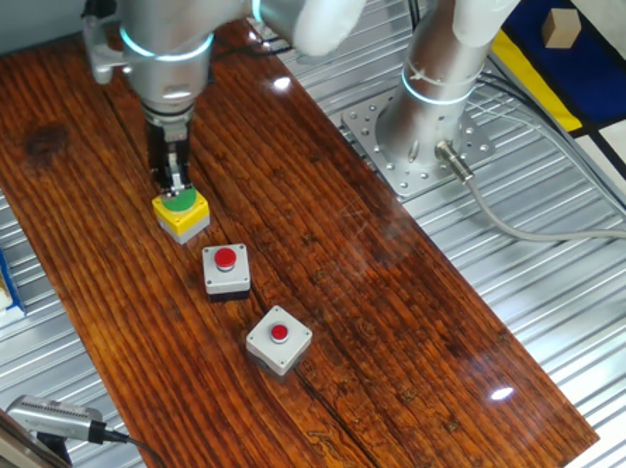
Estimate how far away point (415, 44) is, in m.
1.029
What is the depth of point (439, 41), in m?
0.977
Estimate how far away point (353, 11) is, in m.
0.689
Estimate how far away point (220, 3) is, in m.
0.680
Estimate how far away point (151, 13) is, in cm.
65.5
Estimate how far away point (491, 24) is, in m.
0.936
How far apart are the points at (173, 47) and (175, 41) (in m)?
0.008
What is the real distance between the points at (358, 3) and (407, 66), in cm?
42.0
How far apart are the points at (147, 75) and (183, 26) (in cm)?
8.4
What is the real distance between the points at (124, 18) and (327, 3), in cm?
21.6
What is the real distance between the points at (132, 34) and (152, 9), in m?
0.052
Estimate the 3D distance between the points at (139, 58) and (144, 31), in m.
0.049
